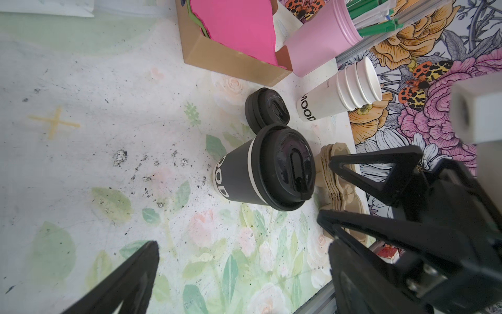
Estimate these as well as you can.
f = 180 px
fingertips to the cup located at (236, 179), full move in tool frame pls 0.010 m left, 0.023 m down, 0.096 m forward.
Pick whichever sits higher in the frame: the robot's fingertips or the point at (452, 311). The robot's fingertips.
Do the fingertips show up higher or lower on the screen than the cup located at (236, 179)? Lower.
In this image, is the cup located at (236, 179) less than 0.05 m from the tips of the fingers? No.
